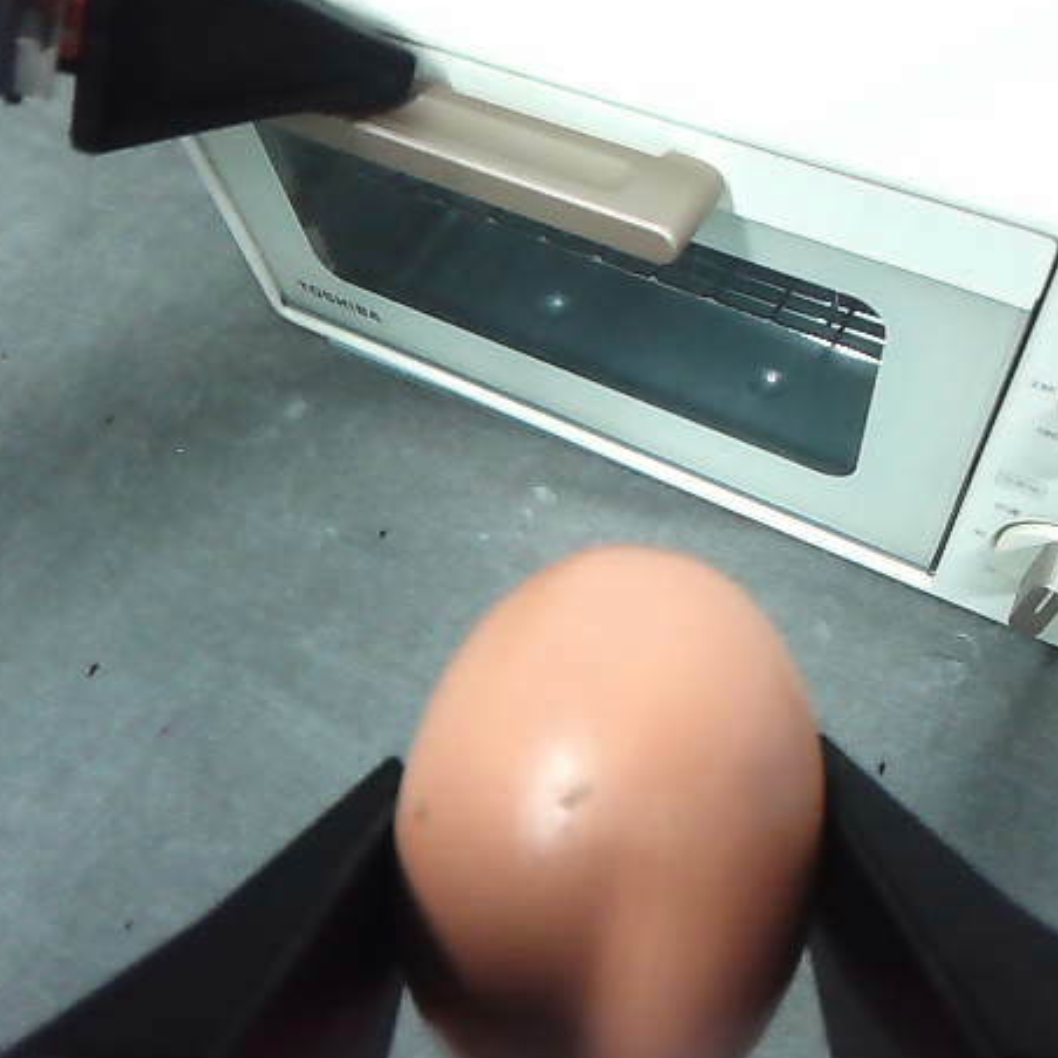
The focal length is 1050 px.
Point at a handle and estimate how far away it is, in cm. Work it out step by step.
Location: (534, 169)
Edge pixels: (479, 200), (510, 111)
Size in pixels = sqrt((510 - 479)^2 + (200 - 111)^2) = 94 px
True size: about 2.4 cm
Distance = focal length * true size / size in pixels = 1050 * 2.4 / 94 = 26.8 cm
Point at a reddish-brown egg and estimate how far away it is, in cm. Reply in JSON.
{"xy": [607, 836], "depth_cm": 8.3}
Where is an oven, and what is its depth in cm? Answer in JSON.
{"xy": [818, 275], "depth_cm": 27.5}
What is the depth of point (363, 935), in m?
0.095
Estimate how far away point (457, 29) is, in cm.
27.1
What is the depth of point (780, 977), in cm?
9.3
